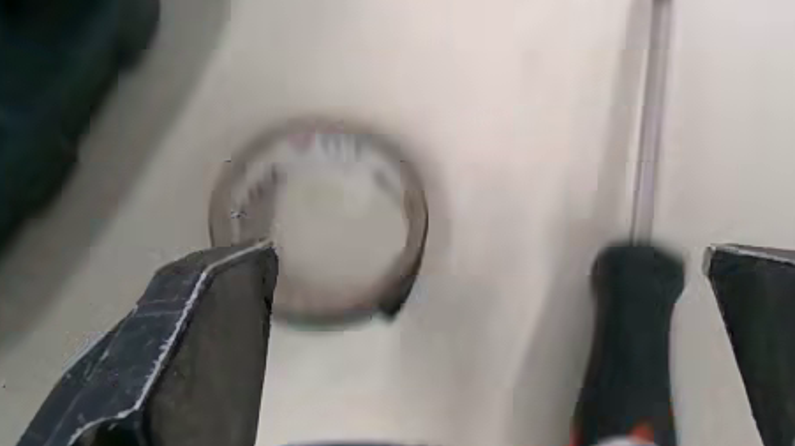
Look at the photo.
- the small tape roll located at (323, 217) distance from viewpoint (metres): 0.160
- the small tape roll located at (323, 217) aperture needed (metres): 0.049
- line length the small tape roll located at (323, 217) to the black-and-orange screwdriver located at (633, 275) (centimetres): 7.2
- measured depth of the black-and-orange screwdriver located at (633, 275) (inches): 6.2
